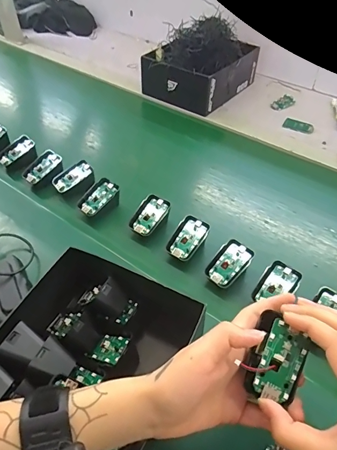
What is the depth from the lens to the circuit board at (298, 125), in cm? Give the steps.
Opposite edges: (283, 122), (313, 130)
Physical size parallel to the image plane ~ 6.8 cm
Size in the image = sqrt((313 - 283)**2 + (130 - 122)**2) = 31 px
Focal length ~ 360 px
Depth = focal length * physical size / size in the image = 360 * 6.8 / 31 = 79.0 cm
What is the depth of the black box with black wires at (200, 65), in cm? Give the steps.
Opposite edges: (141, 63), (257, 63)
Physical size parallel to the image plane ~ 27.6 cm
Size in the image = 257 - 141 = 116 px
Depth = focal length * physical size / size in the image = 360 * 27.6 / 116 = 85.7 cm
